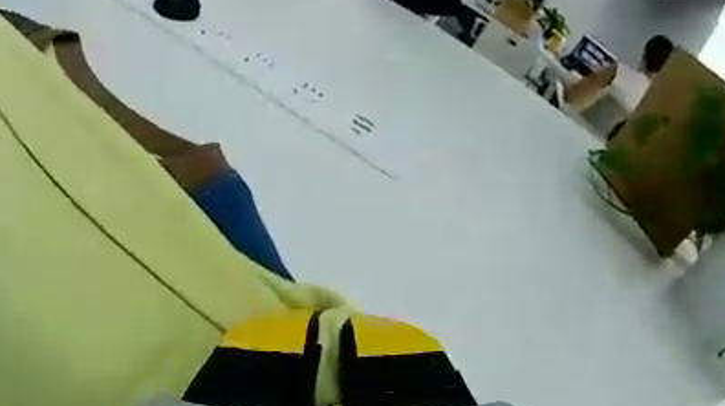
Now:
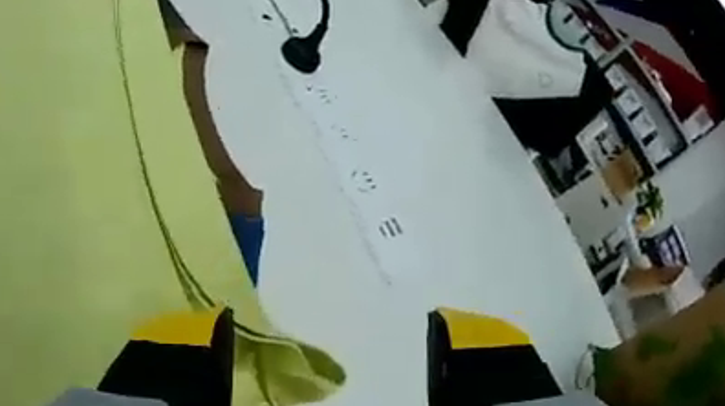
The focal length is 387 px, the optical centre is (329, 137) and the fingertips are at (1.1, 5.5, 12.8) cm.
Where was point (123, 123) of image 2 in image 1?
[24, 161]
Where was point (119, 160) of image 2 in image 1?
[37, 195]
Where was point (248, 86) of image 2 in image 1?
[138, 54]
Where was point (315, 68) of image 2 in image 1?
[198, 13]
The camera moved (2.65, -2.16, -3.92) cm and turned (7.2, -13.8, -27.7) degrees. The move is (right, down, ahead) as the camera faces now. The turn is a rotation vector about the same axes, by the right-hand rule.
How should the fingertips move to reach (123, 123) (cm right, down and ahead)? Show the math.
Same point in image 1: (24, 161)
Lens distortion: too large to triangulate
Depth ≈ 18.2 cm
Right of the camera ≈ -10.8 cm
Down from the camera ≈ -0.8 cm
From the fingertips = (right, down, depth) - fingertips = (-10.8, -0.8, 18.2) - (1.1, 5.5, 12.8) = (-11.9, -6.3, 5.4) cm
Between the fingers? no
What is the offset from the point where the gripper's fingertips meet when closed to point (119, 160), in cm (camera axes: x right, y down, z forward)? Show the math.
Same point in image 1: (37, 195)
Lens distortion: too large to triangulate
Depth ≈ 16.9 cm
Right of the camera ≈ -10.2 cm
Down from the camera ≈ 1.1 cm
From the fingertips = (right, down, depth) - fingertips = (-10.2, 1.1, 16.9) - (1.1, 5.5, 12.8) = (-11.3, -4.4, 4.1) cm
Between the fingers? no
